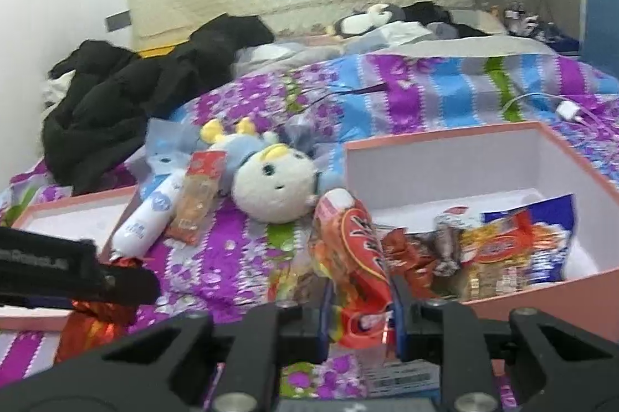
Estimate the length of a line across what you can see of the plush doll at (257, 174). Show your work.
Real span ≈ 11.8 cm
Endpoints: (237, 205), (280, 141)
Apparent span = sqrt((280 - 237)^2 + (205 - 141)^2) = 77 px
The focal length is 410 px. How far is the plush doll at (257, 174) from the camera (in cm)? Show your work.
Distance = focal length * real span / apparent span = 410 * 11.8 / 77 = 62.8 cm
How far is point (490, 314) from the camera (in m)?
0.304
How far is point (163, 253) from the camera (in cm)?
60.2
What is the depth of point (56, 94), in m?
1.635
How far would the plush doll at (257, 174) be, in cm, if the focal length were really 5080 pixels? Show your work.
Distance = focal length * real span / apparent span = 5080 * 11.8 / 77 = 778.5 cm
